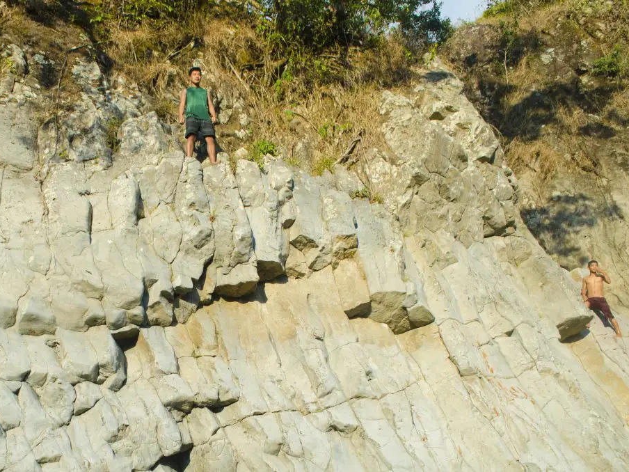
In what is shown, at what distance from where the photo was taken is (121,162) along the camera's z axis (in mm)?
7032

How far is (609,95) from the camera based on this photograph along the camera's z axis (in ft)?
40.9

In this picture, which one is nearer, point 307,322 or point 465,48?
point 307,322

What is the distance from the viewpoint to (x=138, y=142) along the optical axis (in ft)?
23.8

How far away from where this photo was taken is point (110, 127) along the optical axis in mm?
7349

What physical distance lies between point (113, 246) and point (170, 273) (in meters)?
0.61

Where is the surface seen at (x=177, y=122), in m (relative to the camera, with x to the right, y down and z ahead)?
(-1.78, -1.48, 8.25)

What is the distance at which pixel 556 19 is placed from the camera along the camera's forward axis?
13458mm

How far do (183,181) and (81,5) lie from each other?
3904 millimetres

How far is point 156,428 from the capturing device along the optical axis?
551 cm

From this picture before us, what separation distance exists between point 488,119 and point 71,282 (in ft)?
29.8

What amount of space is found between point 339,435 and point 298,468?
664 millimetres

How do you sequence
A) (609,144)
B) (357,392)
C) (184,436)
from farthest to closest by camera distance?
(609,144)
(357,392)
(184,436)

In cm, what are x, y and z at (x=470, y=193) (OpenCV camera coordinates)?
(226, -61, 918)

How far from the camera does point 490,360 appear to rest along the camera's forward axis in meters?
7.82

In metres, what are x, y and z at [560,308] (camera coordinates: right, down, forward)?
(3.54, 1.05, 9.09)

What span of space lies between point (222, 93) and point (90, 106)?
2.15 metres

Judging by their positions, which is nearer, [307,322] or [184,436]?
[184,436]

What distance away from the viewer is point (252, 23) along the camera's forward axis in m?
10.2

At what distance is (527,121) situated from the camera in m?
12.3

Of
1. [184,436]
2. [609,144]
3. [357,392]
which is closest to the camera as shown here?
[184,436]

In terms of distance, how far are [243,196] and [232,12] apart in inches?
171

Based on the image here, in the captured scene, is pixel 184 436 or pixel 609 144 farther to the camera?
pixel 609 144
